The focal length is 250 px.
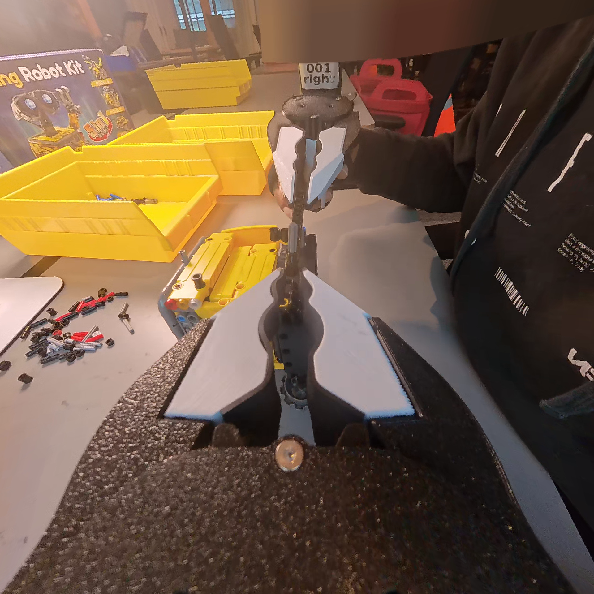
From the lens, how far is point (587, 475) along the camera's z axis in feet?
0.505

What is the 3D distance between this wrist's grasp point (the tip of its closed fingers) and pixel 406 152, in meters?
0.312

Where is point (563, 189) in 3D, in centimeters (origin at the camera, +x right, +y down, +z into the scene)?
(17.7, -7.1, 16.6)

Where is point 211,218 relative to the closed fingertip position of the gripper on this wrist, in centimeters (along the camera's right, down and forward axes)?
(-15.6, -12.9, 30.3)

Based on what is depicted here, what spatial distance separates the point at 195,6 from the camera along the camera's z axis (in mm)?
3872

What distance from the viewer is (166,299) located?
0.168m

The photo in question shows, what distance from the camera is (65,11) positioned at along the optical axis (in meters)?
0.466

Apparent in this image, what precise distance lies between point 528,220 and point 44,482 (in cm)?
42.3

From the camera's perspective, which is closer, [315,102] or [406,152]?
[315,102]

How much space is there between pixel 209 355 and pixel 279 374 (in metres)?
0.168

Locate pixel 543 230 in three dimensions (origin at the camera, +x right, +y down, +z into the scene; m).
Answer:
(0.175, -0.047, 0.177)

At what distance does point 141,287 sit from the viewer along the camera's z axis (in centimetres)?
34.2

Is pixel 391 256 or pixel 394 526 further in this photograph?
pixel 391 256

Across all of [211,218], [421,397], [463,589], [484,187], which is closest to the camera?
[463,589]

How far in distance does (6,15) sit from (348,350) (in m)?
0.775

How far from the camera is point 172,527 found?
1.67 inches

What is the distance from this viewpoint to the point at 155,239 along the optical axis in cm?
33.6

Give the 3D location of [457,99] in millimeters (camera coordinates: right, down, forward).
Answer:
(1936, -2381, 3009)

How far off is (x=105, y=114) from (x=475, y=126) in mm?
690

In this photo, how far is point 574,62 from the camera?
0.558 ft

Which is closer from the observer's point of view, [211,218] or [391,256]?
[391,256]

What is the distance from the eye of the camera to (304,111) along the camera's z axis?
25.3 cm

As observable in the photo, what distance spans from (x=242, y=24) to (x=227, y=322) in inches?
239.85

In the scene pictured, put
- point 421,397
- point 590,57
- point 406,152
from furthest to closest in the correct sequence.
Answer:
point 406,152 > point 590,57 > point 421,397

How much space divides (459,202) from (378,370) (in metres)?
0.415

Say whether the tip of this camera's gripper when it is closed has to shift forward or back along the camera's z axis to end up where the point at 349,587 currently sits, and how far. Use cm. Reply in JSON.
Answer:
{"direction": "back", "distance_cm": 11.6}

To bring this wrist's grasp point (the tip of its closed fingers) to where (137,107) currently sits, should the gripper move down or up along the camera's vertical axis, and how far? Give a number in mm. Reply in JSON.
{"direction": "up", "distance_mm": 624}
